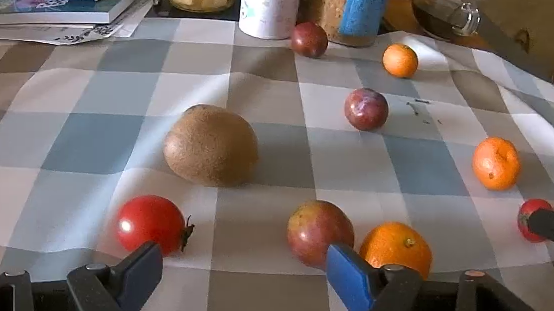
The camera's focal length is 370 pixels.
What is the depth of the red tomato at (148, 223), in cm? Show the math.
True span ≈ 4.1 cm
Edge pixels: (115, 220), (192, 229)
Span in the image = √((192 - 115)² + (229 - 220)²) = 78 px
Depth = focal length · true span / span in the image = 370 · 4.1 / 78 = 19.4 cm
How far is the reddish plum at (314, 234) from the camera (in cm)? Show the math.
True span ≈ 3.4 cm
Edge pixels: (291, 252), (344, 213)
Span in the image = √((344 - 291)² + (252 - 213)²) = 66 px
Depth = focal length · true span / span in the image = 370 · 3.4 / 66 = 19.1 cm
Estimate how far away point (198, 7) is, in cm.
41.7
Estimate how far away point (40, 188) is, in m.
0.219
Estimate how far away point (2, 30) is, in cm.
36.6
